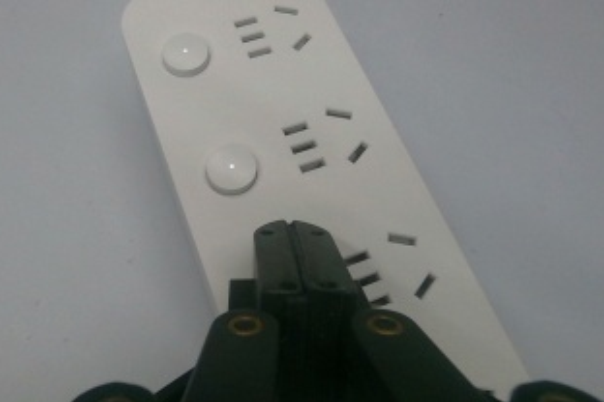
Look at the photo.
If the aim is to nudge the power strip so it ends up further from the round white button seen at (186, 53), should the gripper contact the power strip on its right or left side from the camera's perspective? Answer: Left.
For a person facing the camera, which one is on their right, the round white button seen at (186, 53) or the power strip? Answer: The round white button.
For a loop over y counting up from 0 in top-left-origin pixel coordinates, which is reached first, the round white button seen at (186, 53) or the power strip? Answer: The round white button.
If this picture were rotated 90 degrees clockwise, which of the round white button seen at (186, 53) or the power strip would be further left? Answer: The power strip.
